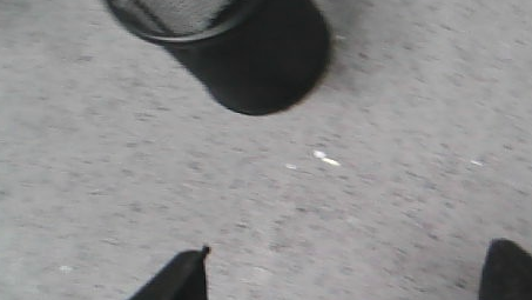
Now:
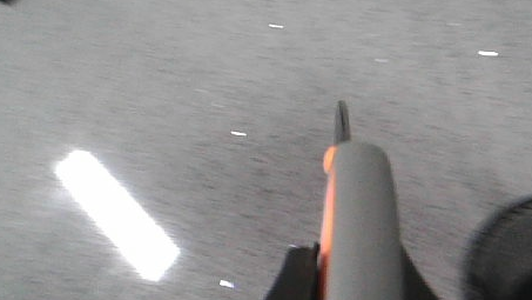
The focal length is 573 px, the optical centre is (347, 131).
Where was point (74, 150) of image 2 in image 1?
out of view
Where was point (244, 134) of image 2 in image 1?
out of view
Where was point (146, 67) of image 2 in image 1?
out of view
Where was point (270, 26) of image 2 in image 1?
out of view
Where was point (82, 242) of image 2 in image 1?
out of view
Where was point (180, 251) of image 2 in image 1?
out of view
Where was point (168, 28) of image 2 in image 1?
out of view
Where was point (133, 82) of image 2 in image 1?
out of view
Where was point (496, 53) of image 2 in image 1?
out of view
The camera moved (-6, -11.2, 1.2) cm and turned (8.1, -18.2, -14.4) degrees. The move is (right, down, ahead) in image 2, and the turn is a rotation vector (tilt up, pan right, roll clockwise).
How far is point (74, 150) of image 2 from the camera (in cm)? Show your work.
Same point in image 1: out of view, so can't triangulate
Depth by eye ~ 56.7 cm
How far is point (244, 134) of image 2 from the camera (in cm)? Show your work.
Same point in image 1: out of view, so can't triangulate
Depth by eye ~ 50.0 cm
